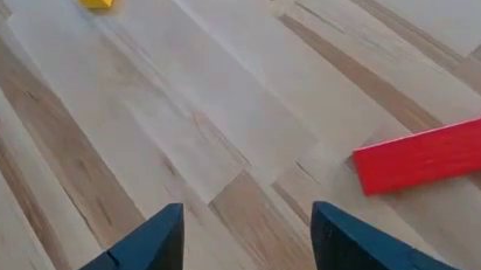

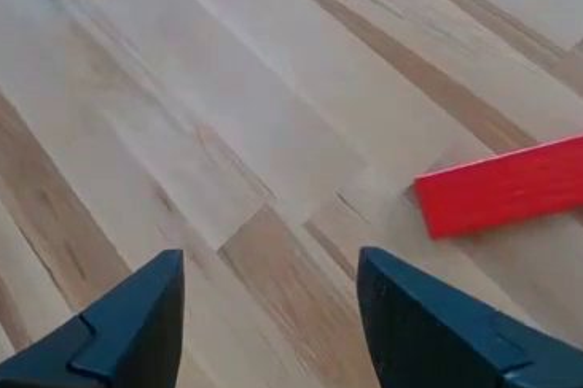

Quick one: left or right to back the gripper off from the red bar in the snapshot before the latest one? left
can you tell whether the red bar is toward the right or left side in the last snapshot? right
